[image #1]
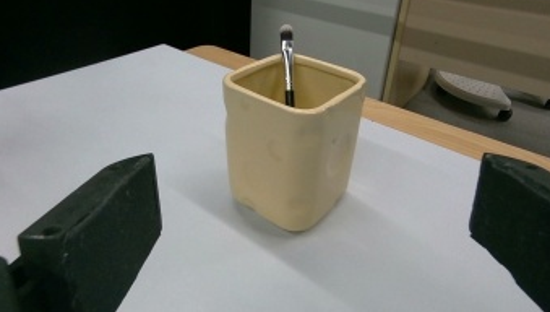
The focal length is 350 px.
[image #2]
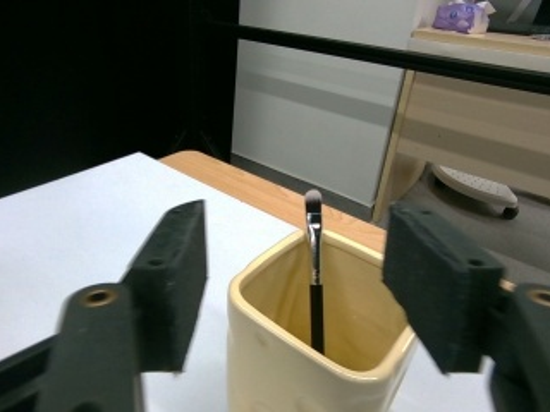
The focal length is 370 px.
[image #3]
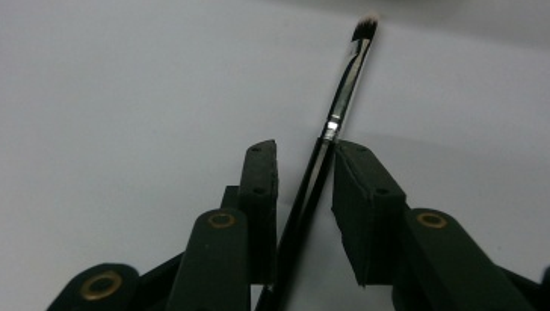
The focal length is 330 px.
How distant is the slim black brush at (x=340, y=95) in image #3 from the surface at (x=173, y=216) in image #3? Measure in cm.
about 7.7 cm

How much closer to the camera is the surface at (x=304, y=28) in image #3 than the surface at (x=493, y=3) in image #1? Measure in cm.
98.6 cm

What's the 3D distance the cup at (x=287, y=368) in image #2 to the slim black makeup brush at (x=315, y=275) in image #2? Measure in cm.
about 6.3 cm

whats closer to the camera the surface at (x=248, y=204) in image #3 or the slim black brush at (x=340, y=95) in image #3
the surface at (x=248, y=204) in image #3

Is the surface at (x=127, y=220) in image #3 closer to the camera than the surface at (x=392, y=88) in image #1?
yes

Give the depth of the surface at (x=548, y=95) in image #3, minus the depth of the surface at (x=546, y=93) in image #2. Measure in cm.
-70.9 cm

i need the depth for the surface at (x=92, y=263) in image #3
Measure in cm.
about 12.6 cm

